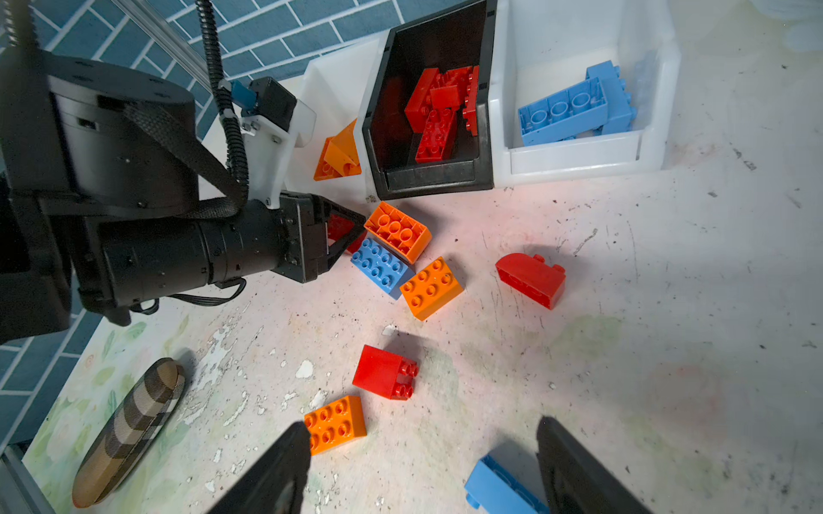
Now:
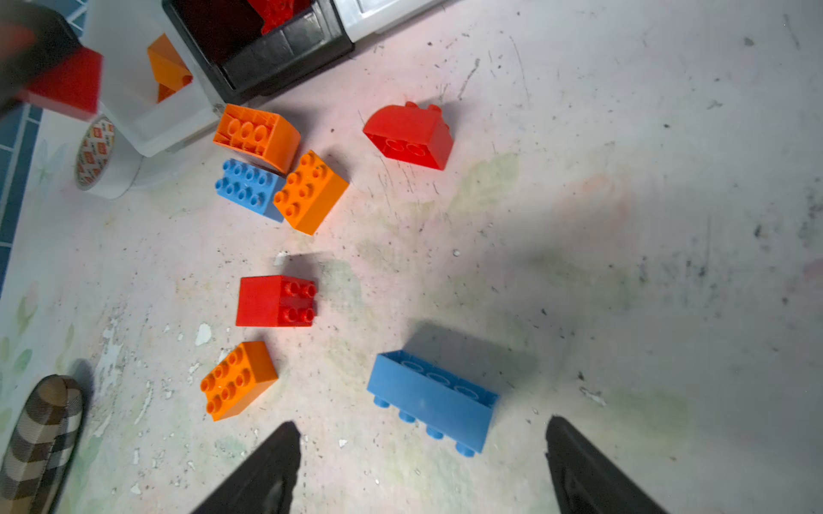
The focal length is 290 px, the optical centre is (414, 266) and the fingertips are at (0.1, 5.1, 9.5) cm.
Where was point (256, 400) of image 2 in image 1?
[342, 447]
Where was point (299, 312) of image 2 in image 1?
[405, 389]
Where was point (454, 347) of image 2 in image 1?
[537, 469]
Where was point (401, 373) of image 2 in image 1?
[496, 482]
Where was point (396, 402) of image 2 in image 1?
[487, 507]
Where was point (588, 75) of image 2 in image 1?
[694, 277]
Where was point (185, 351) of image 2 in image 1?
[285, 378]
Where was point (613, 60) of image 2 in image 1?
[718, 273]
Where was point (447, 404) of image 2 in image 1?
out of view
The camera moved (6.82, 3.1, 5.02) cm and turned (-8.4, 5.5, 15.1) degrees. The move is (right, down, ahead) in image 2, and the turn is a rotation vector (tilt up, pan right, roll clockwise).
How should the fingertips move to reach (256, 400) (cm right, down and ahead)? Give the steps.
Same point in image 1: (342, 447)
Lens distortion: small
With the camera's turn undone = (342, 447) rotated by (8.4, -5.5, -15.1) degrees = (361, 411)
Shift in x = 361 - 256 = 105 px
Pixels from centre = 361 - 414 = -53 px
Depth = (focal length * move right - pixels from centre * move ahead) / shift = (290 * 6.82 - (-53) * 5.02) / 105 = (1977.8 - (-266.06)) / 105 = 2243.86 / 105 = 21.4 cm
Right of the camera ≈ -11.8 cm
Down from the camera ≈ 9.3 cm
From the fingertips = (right, down, depth) - fingertips = (-11.8, 9.3, 21.4) - (0.1, 5.1, 9.5) = (-11.9, 4.2, 11.9) cm
Is that point where the fingertips would close? no
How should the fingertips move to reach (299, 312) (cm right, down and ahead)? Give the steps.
Same point in image 1: (405, 389)
Lens distortion: small
With the camera's turn undone = (405, 389) rotated by (8.4, -5.5, -15.1) degrees = (404, 344)
Shift in x = 404 - 299 = 105 px
Pixels from centre = 404 - 414 = -10 px
Depth = (focal length * move right - pixels from centre * move ahead) / shift = (290 * 6.82 - (-10) * 5.02) / 105 = (1977.8 - (-50.2)) / 105 = 2028 / 105 = 19.3 cm
Right of the camera ≈ -7.7 cm
Down from the camera ≈ 2.9 cm
From the fingertips = (right, down, depth) - fingertips = (-7.7, 2.9, 19.3) - (0.1, 5.1, 9.5) = (-7.8, -2.2, 9.8) cm
Is that point where the fingertips would close? no
